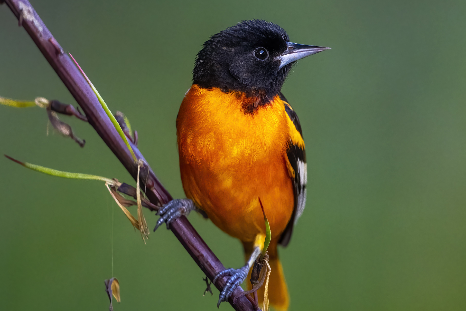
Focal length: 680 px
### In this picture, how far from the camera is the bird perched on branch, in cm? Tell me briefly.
I'd estimate 29.2 cm.

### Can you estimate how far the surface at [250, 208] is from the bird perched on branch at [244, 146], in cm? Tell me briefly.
Looks like 3.2 cm.

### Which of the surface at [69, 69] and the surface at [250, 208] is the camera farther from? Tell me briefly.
The surface at [250, 208], I'd say.

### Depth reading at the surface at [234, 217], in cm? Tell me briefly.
Close to 31.4 cm.

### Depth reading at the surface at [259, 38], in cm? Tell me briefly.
It's 30.0 cm away.

